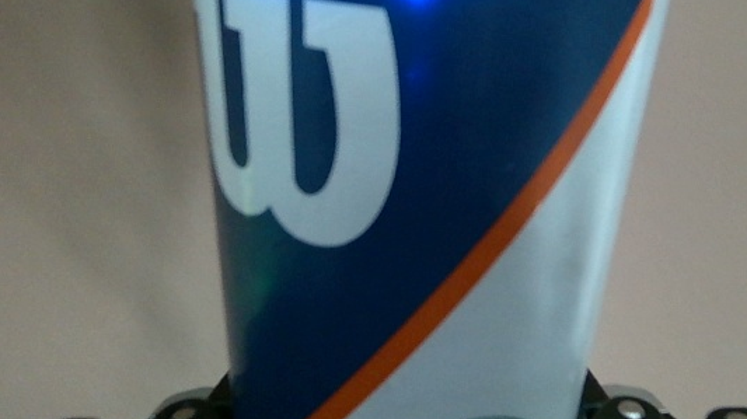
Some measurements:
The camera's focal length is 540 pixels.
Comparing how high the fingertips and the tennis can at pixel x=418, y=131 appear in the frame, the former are lower.
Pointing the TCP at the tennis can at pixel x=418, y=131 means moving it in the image up.
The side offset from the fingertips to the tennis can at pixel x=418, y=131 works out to 0.2 inches right.
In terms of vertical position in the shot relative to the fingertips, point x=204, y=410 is further down.
